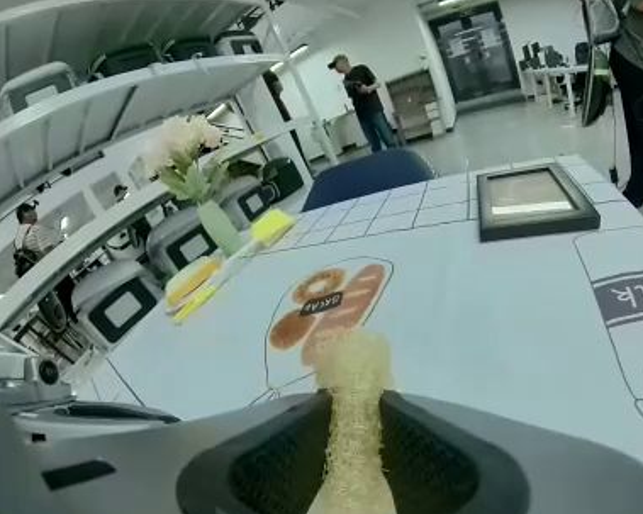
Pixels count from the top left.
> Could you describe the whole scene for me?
A gripper reaches over a white table covering with a grid pattern and food drawings, where a vase of pale flowers, some yellow items and a dark frame sit. White shelves holding grey and black containers or machines stand to the left. Several people are in the bright room behind, including one in a cap and dark T-shirt.
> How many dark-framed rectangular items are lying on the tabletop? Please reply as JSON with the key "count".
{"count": 1}
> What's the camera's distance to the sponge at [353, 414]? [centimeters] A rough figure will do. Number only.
9
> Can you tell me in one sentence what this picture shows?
A dark gripper holds a pale yellow, fibrous object above a white table printed with bread pictures, in a bright indoor workspace.
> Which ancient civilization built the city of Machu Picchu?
The Inca built Machu Picchu.
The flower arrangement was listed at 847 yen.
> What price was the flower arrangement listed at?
847 yen
